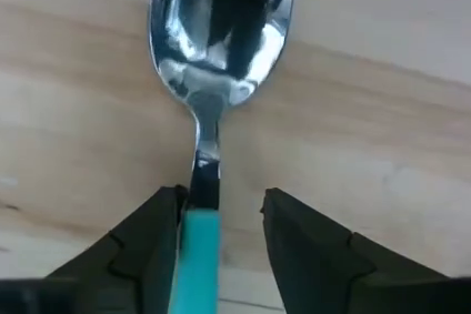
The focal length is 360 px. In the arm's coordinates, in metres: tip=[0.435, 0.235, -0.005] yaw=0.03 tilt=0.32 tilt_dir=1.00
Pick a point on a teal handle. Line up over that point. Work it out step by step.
Teal handle: at (193, 292)
Going straight down, the gripper lands at: (226, 204)
Offset right in the image: about -0.014 m
Offset up in the image: about -0.019 m
Image right, in the arm's axes = (cos(yaw), sin(yaw)) = (cos(0.03), sin(0.03)) = (1.000, 0.030)
Image up, in the arm's axes = (-sin(yaw), cos(yaw)) = (-0.030, 1.000)
Move = offset right * image right + offset up * image up = -0.014 * (1.000, 0.030) + (-0.019) * (-0.030, 1.000) = (-0.013, -0.019) m
Goal = tip + move = (0.435, 0.235) + (-0.013, -0.019) = (0.422, 0.216) m
Distance to move = sqrt((-0.013)^2 + (-0.019)^2) = 0.023 m
Lined up before moving (within 0.02 m)? 0.023 >= 0.02, so no
